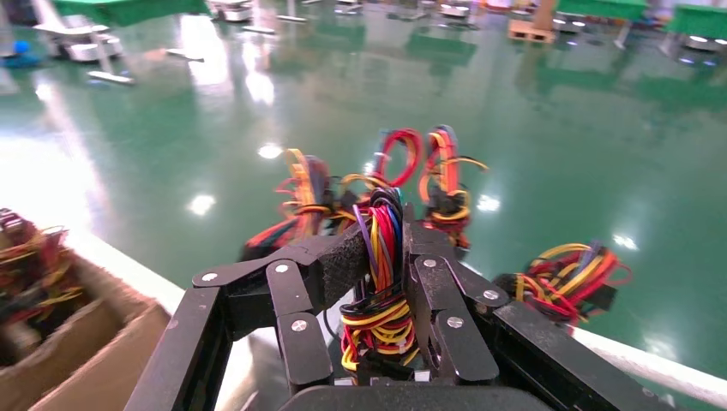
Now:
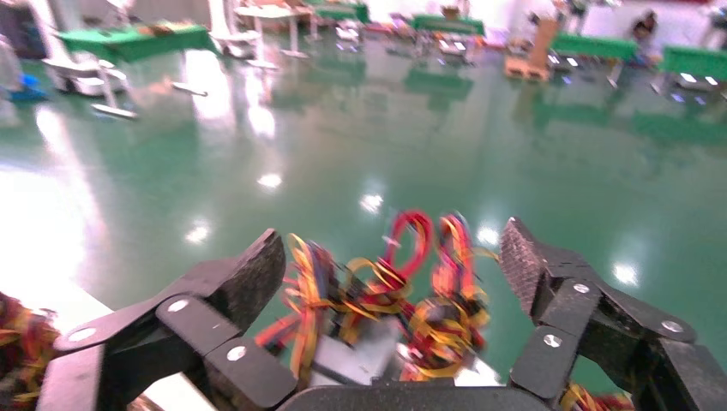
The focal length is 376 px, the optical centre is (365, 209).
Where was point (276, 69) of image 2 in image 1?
[273, 34]
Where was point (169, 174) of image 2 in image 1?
[169, 139]
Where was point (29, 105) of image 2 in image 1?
[24, 72]
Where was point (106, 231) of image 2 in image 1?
[109, 195]
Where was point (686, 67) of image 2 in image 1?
[696, 28]
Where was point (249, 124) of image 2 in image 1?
[247, 91]
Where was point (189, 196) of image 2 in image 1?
[190, 161]
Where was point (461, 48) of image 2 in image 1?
[464, 9]
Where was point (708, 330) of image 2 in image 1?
[700, 286]
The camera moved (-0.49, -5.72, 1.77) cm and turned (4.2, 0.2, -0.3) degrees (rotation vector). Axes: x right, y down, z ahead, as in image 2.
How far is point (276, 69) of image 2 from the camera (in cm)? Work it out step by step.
In image 1: (273, 34)
Lens distortion: small
Without the rotation = (273, 34) rotated by (-4.2, -0.2, 0.3) degrees = (275, 66)
Shift in y = 66 - 69 = -3 px, too small to triangulate
Depth by eye: about 467.5 cm
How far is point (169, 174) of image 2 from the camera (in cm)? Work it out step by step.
In image 1: (169, 139)
Lens distortion: small
Without the rotation = (169, 139) rotated by (-4.2, -0.2, 0.3) degrees = (170, 166)
Shift in y = 166 - 174 = -8 px, too small to triangulate
Depth by eye: about 254.8 cm
